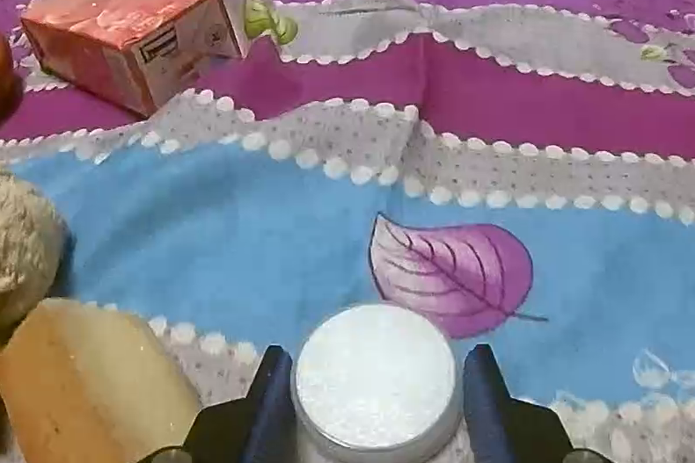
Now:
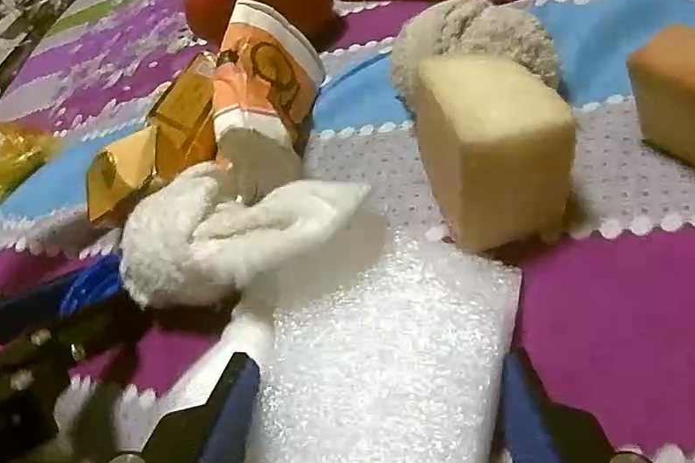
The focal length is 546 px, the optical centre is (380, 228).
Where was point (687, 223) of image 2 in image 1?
out of view
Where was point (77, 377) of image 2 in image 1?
out of view
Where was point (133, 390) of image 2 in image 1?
out of view
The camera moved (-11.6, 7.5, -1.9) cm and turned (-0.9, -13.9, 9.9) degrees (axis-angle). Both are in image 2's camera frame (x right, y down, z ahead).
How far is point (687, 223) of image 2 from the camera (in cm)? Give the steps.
In image 1: out of view, so can't triangulate
Estimated depth ≈ 13.4 cm
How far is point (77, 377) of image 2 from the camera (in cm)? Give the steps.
In image 1: out of view, so can't triangulate
Estimated depth ≈ 17.8 cm
